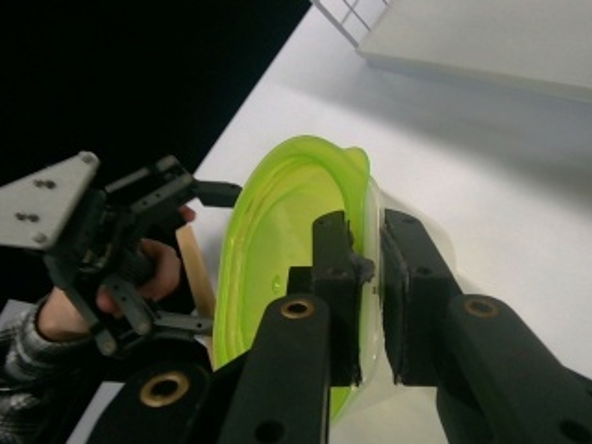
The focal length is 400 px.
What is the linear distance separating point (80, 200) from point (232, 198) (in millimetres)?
97

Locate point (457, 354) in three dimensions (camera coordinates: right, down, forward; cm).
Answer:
(2.7, 2.2, 6.6)

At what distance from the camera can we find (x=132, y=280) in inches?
11.84

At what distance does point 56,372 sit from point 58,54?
0.758 metres

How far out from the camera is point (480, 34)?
8.64 inches

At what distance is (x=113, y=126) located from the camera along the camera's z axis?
97.4 centimetres

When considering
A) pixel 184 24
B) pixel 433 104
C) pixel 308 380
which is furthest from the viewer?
pixel 184 24

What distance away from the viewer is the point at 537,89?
0.603ft

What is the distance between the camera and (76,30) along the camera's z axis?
0.870m

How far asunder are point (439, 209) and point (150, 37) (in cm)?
86.0

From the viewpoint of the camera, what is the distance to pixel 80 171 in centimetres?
25.3

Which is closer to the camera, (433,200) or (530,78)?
(530,78)

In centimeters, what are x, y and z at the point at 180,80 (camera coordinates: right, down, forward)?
(-25.6, -31.6, 92.0)

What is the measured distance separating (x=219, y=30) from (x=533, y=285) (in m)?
0.841

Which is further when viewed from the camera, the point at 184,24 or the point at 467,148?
the point at 184,24

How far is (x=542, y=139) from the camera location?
181 mm

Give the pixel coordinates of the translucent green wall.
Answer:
(298, 230)

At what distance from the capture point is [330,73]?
36.7 centimetres
